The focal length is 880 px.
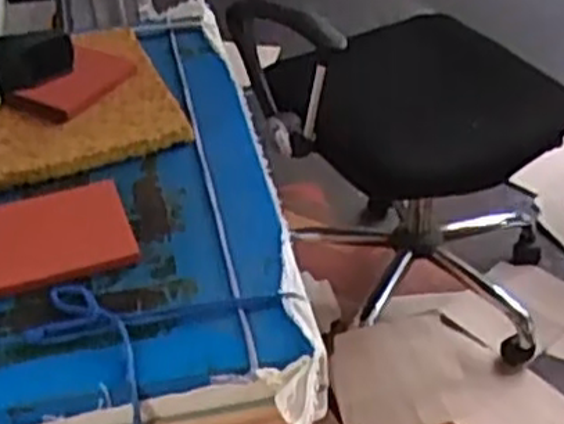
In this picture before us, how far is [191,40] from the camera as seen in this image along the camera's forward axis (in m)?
0.742

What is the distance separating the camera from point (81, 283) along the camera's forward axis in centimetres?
49.5

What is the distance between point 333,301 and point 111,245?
1.709m

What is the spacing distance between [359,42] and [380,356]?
2.103 feet

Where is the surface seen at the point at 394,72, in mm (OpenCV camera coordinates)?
(219, -271, 1728)

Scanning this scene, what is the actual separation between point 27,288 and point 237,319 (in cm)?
12.5

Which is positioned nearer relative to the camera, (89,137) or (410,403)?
(89,137)

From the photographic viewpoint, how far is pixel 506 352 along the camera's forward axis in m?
1.901

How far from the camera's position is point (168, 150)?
1.978 ft

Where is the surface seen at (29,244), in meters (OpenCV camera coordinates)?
(-0.149, 0.019, 0.518)

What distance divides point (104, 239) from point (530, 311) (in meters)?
1.631

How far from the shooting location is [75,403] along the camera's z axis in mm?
429

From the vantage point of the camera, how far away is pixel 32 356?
45.5 cm

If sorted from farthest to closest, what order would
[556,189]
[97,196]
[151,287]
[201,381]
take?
[556,189] > [97,196] > [151,287] > [201,381]

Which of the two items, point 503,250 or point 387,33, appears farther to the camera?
point 503,250

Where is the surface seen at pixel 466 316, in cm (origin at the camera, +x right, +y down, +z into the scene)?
(41.5, 23.5, 197.2)

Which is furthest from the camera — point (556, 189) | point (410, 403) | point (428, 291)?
point (556, 189)

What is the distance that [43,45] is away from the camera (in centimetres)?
47.4

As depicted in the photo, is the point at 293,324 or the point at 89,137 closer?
the point at 293,324

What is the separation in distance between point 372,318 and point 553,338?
0.411 metres

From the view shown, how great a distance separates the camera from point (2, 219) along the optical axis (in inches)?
21.14

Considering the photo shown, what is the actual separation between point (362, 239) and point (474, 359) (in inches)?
15.56

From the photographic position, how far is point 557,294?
2.083 m
